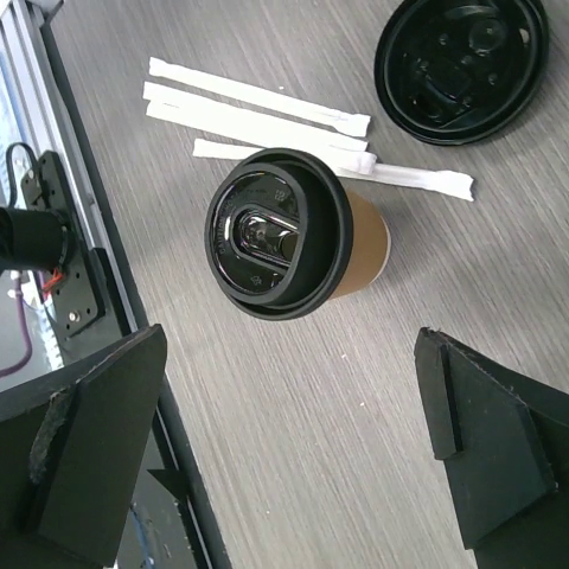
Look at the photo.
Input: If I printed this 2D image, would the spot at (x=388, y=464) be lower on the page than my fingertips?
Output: Yes.
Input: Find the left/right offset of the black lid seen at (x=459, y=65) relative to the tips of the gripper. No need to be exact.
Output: For the black lid seen at (x=459, y=65): 9 cm right.
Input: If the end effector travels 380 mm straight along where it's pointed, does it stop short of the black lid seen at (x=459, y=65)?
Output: no
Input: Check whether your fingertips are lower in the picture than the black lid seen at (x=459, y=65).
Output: Yes.
